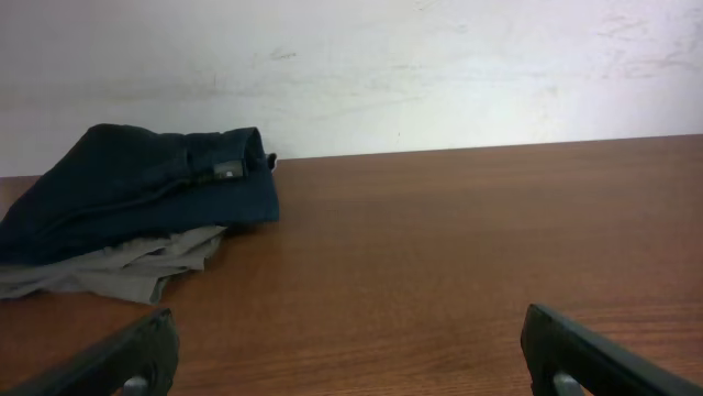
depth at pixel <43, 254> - 36 centimetres
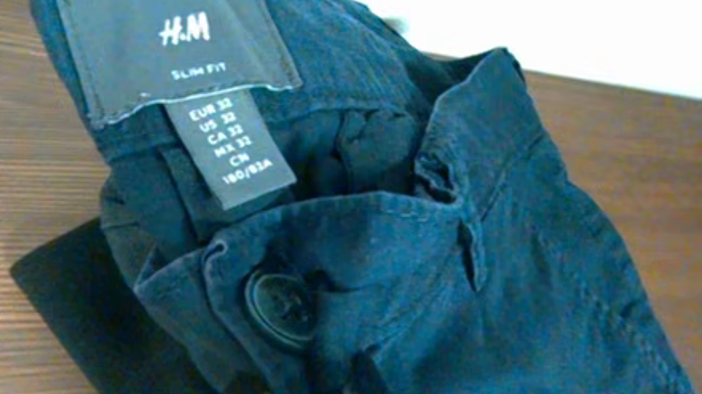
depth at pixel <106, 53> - 10 centimetres
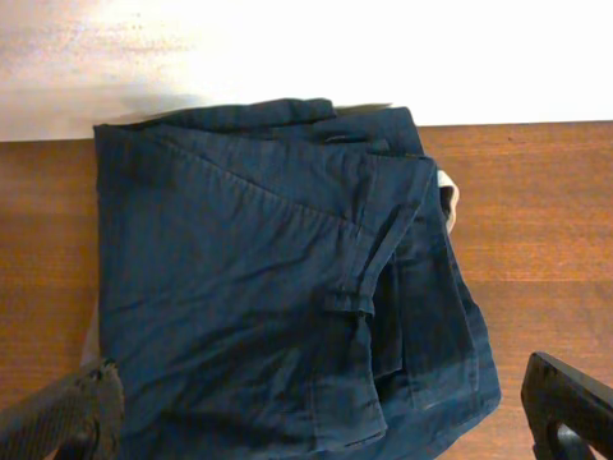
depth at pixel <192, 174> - 32 centimetres
